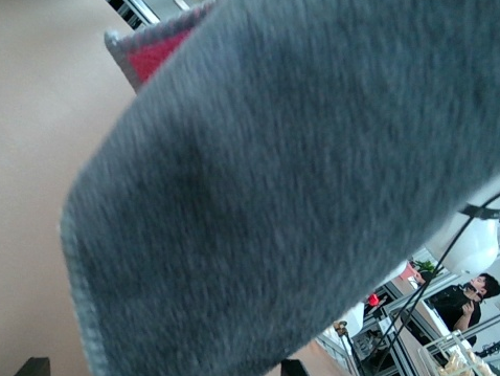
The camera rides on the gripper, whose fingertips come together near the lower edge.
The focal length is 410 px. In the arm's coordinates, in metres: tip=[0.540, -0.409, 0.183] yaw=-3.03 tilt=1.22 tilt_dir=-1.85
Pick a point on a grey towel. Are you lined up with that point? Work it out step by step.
Grey towel: pixel (294, 199)
Going straight down, the gripper lands at: (167, 368)
Offset right in the picture: about -0.028 m, ignoring height (the point only appears right of the landing spot because of the viewpoint)
Offset up in the picture: about 0.002 m
Picture right, in the arm's axes = (cos(yaw), sin(yaw)) = (cos(-3.03), sin(-3.03)) = (-0.994, -0.111)
Picture up, in the arm's axes = (-sin(yaw), cos(yaw)) = (0.111, -0.994)
Move = offset right * picture right + offset up * picture up = -0.028 * (-0.994, -0.111) + 0.002 * (0.111, -0.994) = (0.028, 0.001) m
Goal = tip + move = (0.540, -0.409) + (0.028, 0.001) = (0.568, -0.408) m
Length of the move = sqrt(0.028^2 + 0.001^2) = 0.028 m
Lined up (within 0.02 m)? 0.028 >= 0.02, so no
